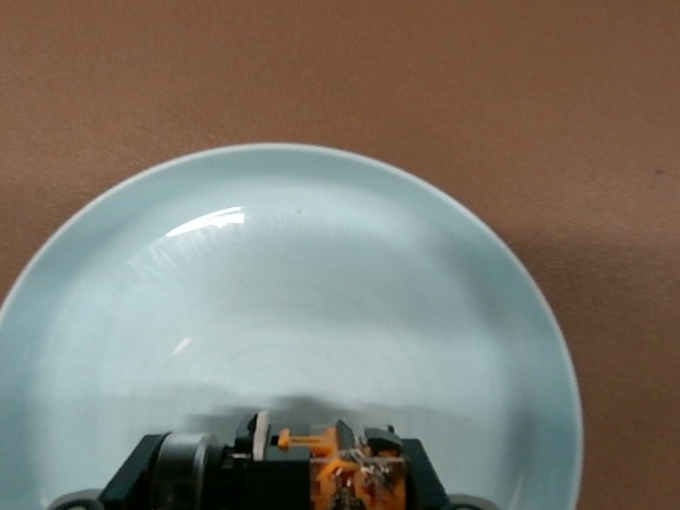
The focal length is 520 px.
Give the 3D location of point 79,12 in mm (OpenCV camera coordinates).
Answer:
(-82, -76, 162)

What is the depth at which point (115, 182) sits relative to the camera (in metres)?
0.164

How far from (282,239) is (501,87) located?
0.278 ft

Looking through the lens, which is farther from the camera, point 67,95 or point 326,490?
point 67,95

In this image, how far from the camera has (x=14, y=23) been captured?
161mm

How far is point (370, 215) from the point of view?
0.159m

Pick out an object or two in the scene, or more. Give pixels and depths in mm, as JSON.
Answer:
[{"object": "blue plate", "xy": [285, 290], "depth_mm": 162}]

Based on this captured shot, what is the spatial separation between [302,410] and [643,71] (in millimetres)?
153

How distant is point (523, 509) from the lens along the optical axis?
6.37 inches

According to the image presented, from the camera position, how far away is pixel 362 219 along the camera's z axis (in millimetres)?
159

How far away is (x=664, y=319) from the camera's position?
17.5cm

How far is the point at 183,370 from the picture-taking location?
0.162 meters

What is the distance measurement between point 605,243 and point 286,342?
10.9 cm

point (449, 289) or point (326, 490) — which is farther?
point (449, 289)

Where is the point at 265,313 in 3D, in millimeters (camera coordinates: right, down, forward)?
(-24, 18, 162)

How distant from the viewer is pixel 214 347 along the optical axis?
16.2 centimetres

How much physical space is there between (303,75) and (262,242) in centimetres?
5.5
